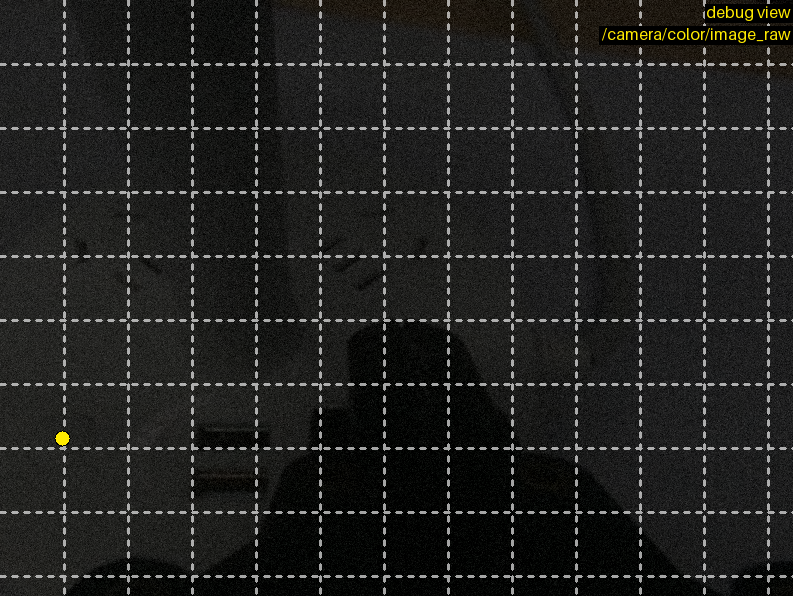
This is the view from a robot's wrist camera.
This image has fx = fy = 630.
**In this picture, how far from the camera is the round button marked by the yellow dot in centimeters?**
11.3

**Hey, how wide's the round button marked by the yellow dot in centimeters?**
1.3

